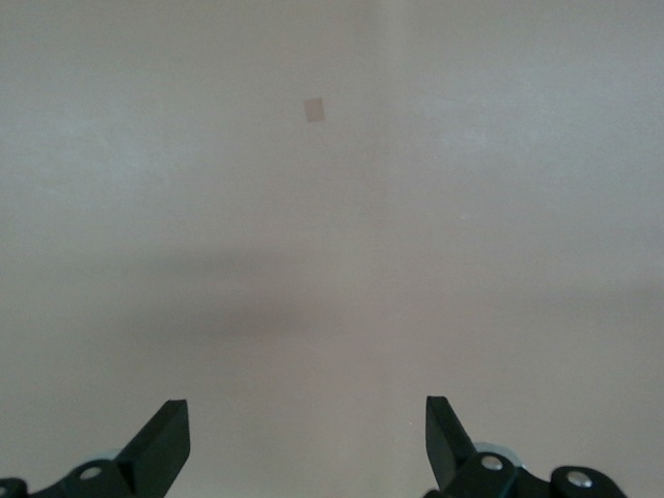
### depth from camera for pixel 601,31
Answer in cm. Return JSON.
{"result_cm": 49}

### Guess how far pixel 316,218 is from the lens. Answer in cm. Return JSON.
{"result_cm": 55}

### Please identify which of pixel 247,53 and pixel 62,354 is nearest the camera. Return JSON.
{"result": "pixel 247,53"}

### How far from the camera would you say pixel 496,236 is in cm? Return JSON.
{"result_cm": 54}

